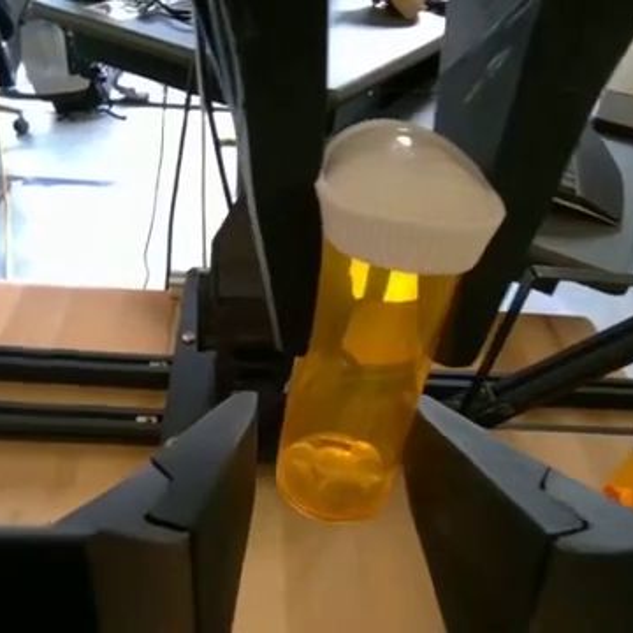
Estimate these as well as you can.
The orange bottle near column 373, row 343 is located 2.2 cm from the end effector's fingertips.
